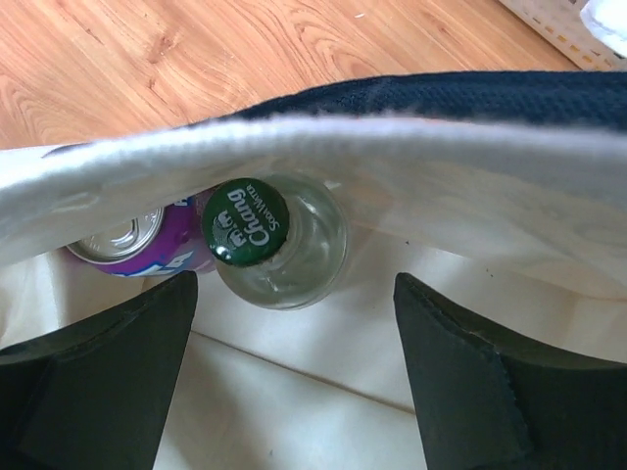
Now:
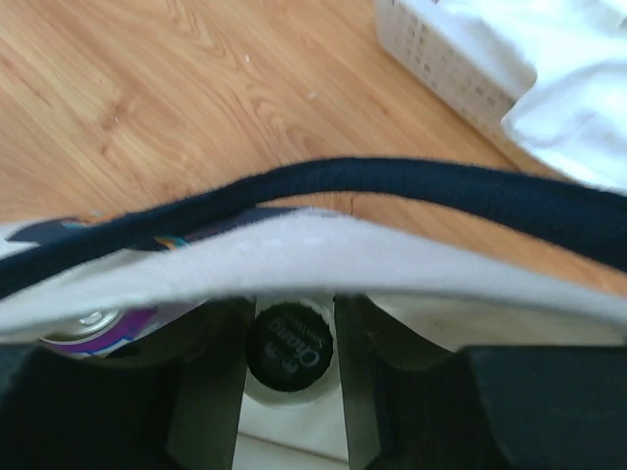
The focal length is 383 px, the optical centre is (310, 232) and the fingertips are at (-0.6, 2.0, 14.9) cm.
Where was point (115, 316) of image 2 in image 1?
[152, 231]
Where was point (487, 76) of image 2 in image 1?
out of view
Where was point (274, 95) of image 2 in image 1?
[319, 18]
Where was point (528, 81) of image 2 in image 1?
out of view
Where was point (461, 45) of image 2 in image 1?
out of view
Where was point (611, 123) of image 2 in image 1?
out of view
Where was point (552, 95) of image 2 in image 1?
out of view
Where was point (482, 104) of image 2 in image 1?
[560, 4]
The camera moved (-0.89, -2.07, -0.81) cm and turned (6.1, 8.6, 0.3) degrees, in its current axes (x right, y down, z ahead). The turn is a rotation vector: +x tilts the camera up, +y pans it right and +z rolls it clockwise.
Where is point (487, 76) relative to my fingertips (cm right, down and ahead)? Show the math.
Match in image 1: out of view, so can't triangulate
Depth by eye ≈ 21.6 cm
Right of the camera ≈ 10.1 cm
Down from the camera ≈ -8.9 cm
From the fingertips = (right, down, depth) - fingertips = (10.1, -8.9, 21.6) - (-0.6, 2.0, 14.9) = (10.7, -10.9, 6.7) cm
Would closing now pinch that exact spot? no
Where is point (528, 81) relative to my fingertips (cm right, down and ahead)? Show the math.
Match in image 1: out of view, so can't triangulate
Depth by eye ≈ 18.9 cm
Right of the camera ≈ 10.9 cm
Down from the camera ≈ -7.6 cm
From the fingertips = (right, down, depth) - fingertips = (10.9, -7.6, 18.9) - (-0.6, 2.0, 14.9) = (11.5, -9.6, 4.0) cm
Would closing now pinch that exact spot? no
